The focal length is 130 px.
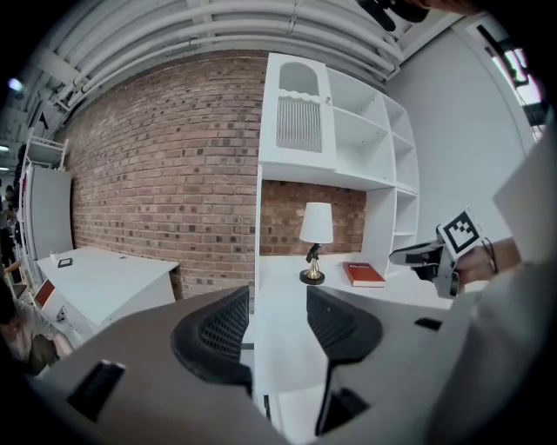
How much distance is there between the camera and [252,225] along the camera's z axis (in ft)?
2.547

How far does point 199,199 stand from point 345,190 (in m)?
0.948

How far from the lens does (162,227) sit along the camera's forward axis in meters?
0.693

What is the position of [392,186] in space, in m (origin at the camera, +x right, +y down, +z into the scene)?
(0.616, -0.186, 0.564)

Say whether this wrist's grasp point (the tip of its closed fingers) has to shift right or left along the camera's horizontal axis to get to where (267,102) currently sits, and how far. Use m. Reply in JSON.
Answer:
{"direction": "left", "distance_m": 0.046}

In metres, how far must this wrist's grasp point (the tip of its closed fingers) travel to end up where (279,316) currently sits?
0.374

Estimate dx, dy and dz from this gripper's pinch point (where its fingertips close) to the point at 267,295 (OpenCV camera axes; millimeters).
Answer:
(-47, 248, 383)

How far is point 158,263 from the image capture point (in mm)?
658

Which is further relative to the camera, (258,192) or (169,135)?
(169,135)

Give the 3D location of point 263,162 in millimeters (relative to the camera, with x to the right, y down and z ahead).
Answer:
(-50, -207, 445)

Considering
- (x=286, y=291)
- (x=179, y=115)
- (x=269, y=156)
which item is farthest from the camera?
(x=179, y=115)

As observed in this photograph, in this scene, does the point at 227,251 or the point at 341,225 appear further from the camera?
the point at 341,225

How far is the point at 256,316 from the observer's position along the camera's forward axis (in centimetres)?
36.9

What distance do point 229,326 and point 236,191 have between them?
0.748 meters

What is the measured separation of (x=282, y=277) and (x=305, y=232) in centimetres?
26.4

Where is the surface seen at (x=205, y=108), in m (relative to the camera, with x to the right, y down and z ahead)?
(-0.479, -0.760, 0.657)

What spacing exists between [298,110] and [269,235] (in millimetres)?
654

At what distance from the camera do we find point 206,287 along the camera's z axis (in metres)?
0.768

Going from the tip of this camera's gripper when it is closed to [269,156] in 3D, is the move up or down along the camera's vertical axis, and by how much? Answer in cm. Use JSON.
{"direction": "up", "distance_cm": 28.3}

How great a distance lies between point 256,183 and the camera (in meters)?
0.756

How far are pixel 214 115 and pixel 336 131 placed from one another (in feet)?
2.538

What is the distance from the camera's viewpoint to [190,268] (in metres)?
0.742

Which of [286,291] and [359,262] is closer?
[286,291]

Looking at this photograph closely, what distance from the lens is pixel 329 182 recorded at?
676 mm

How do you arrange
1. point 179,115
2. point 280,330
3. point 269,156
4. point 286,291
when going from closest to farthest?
point 280,330, point 269,156, point 286,291, point 179,115

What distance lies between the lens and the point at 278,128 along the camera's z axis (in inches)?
17.03

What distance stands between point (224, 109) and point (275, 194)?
2.213 feet
